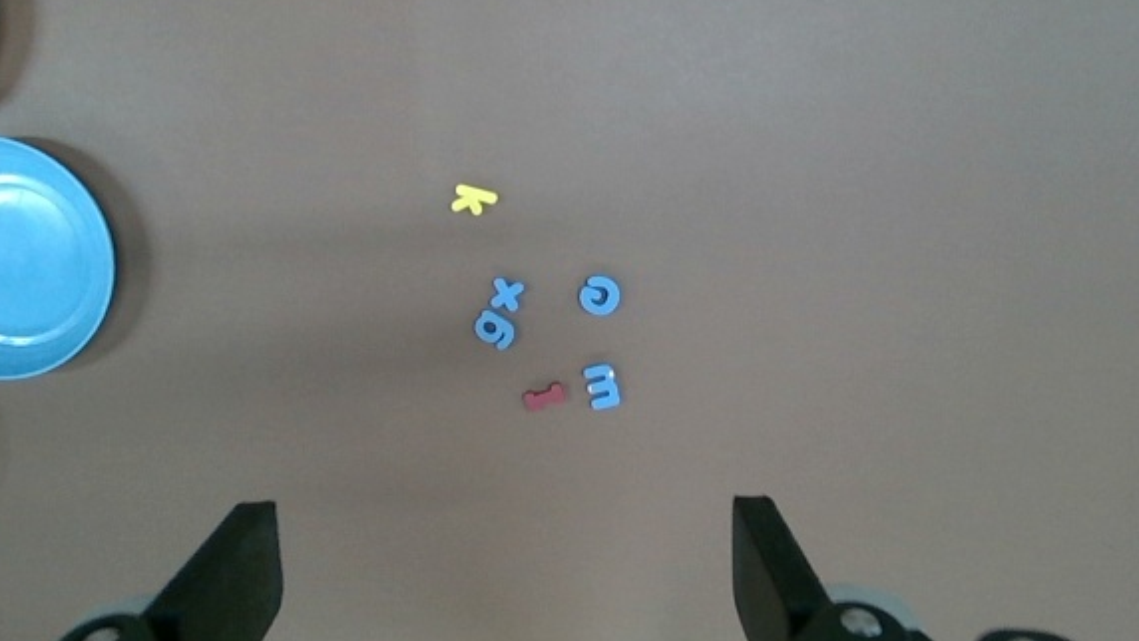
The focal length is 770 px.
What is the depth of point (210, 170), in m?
0.625
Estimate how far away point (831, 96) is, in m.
0.604
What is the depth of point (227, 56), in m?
0.612
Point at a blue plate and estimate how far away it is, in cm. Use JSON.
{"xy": [14, 247], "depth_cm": 63.2}
